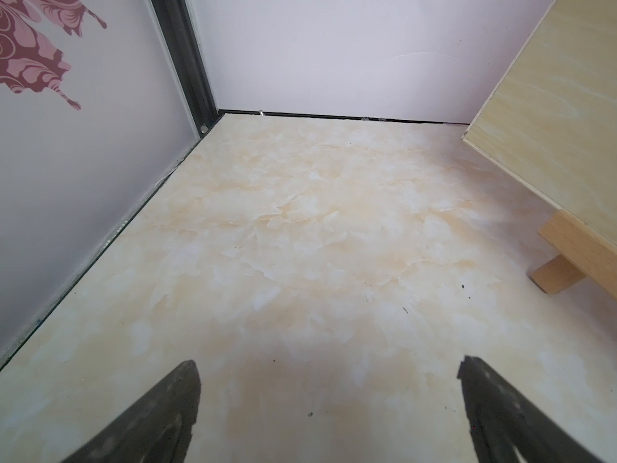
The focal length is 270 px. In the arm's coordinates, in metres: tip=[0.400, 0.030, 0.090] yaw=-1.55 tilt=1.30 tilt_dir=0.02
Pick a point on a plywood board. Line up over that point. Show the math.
Plywood board: at (595, 119)
Going straight down, the gripper lands at: (328, 436)
Error right in the picture ≈ 0.176 m
Error up in the picture ≈ 0.136 m
Picture right, in the arm's axes = (cos(yaw), sin(yaw)) = (cos(-1.55), sin(-1.55)) = (0.021, -1.000)
Picture up, in the arm's axes = (-sin(yaw), cos(yaw)) = (1.000, 0.021)
Move = error right · picture right + error up · picture up = 0.176 · (0.021, -1.000) + 0.136 · (1.000, 0.021) = (0.140, -0.173) m
Target = tip + move = (0.400, 0.030) + (0.140, -0.173) = (0.540, -0.143) m
Distance to move = √(0.140² + (-0.173)²) = 0.223 m
Lined up already (within 0.02 m)? 0.223 ≥ 0.02, so no
